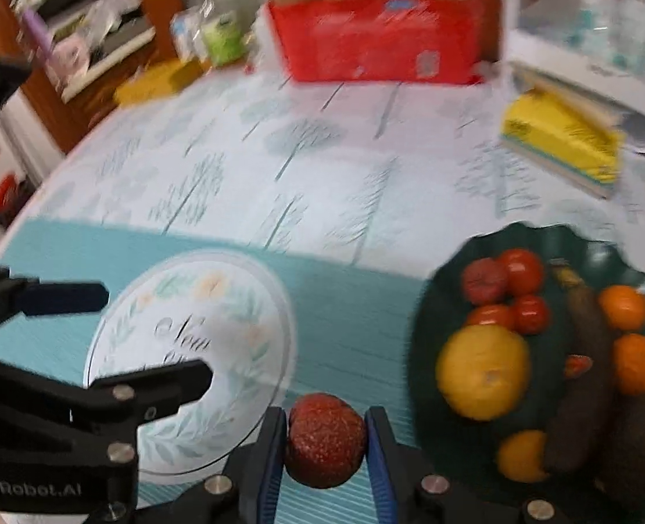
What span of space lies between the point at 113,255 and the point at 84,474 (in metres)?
0.335

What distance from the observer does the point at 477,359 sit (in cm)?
16.8

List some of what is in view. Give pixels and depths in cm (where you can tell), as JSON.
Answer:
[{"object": "white container", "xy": [608, 35]}, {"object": "speckled red fruit", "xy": [325, 440], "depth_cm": 9.8}, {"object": "worktop", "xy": [323, 169], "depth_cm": 36.2}, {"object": "red package", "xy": [370, 41], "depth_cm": 41.7}, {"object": "dark banana", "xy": [585, 390], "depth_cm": 14.6}, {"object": "dark green plate", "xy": [555, 249], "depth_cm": 23.8}]

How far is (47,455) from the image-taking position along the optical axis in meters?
0.058

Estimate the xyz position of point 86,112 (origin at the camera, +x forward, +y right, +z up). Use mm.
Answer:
(1181, -987, 691)

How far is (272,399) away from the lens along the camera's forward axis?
22.3 cm

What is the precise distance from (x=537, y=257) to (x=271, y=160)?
0.287 m

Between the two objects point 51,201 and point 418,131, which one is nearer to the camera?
point 418,131

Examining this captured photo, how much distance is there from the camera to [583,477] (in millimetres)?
142

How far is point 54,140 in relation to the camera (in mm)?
1087

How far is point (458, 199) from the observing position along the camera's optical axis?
1.012ft

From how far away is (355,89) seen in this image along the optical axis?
0.473 metres

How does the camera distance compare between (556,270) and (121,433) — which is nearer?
(121,433)

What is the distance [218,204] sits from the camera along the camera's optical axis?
1.169 ft

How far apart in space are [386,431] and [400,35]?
47.6 centimetres

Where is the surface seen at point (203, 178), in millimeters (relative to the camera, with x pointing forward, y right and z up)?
(393, -138, 101)

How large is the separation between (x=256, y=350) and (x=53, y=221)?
1.418 feet

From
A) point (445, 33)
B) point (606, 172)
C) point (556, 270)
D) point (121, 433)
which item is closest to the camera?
point (121, 433)
